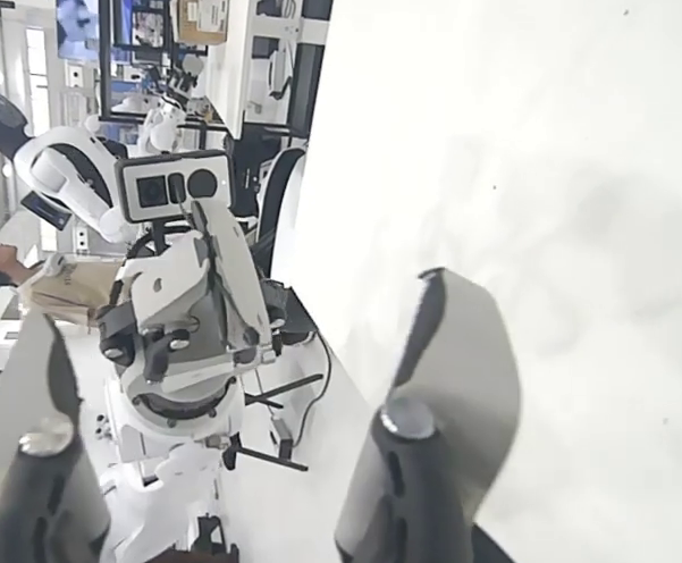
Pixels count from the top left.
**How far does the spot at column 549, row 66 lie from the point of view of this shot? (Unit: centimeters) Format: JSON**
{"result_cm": 27.8}

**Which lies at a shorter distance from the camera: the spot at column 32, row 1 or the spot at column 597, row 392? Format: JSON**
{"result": "spot at column 597, row 392"}

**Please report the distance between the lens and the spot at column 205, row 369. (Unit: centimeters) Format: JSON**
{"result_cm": 24.2}

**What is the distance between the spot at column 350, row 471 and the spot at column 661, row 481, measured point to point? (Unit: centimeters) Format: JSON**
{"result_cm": 205.1}

